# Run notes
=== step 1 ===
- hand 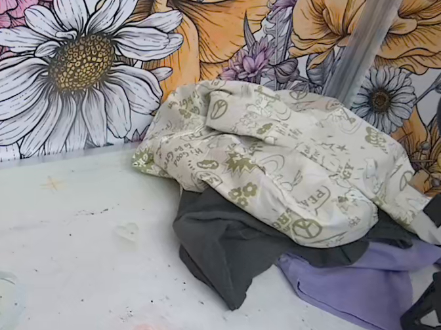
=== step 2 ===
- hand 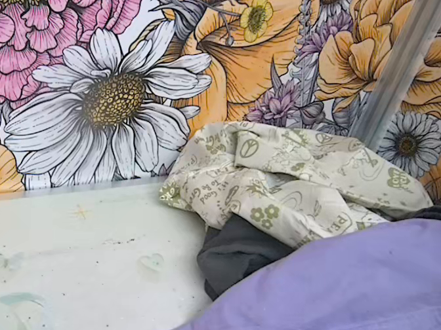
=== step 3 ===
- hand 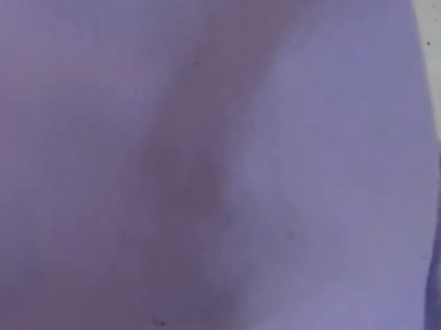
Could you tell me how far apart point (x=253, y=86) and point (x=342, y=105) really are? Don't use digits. Two centimetres
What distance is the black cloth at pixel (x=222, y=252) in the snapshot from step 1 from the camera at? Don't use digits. Fifty-two centimetres
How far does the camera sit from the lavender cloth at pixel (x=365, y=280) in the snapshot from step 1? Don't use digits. Sixty-one centimetres
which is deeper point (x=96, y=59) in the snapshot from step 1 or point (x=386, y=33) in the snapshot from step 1 Point (x=386, y=33) in the snapshot from step 1
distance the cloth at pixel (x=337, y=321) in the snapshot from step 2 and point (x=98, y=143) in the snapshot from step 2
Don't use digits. Forty-two centimetres
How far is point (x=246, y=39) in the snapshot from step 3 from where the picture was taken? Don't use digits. Twelve centimetres
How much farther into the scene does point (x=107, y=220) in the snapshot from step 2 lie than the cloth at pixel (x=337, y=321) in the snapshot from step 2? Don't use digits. Fourteen centimetres
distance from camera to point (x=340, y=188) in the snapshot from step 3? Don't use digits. Twelve centimetres
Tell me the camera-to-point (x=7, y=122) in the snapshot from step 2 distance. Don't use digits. Sixty centimetres
